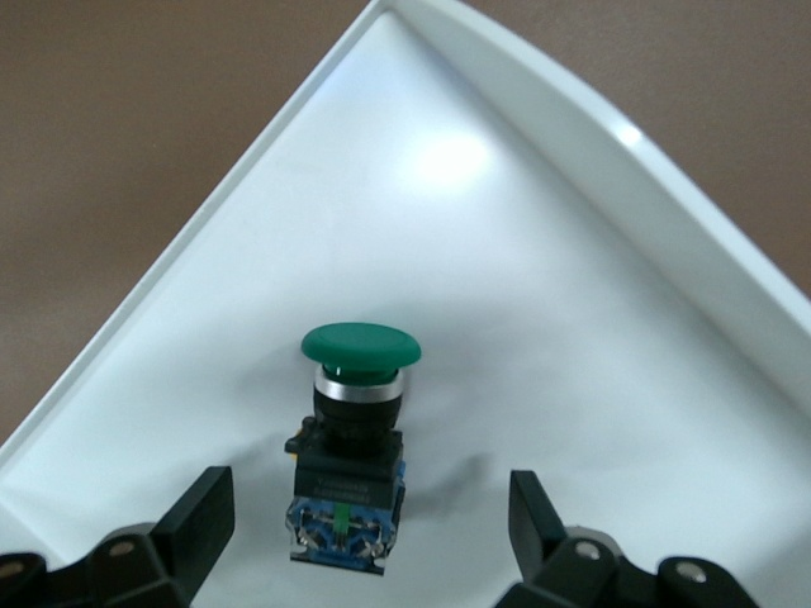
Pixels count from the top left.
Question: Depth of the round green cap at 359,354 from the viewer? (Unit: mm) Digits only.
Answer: 177

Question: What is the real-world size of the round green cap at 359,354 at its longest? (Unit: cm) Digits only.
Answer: 4.3

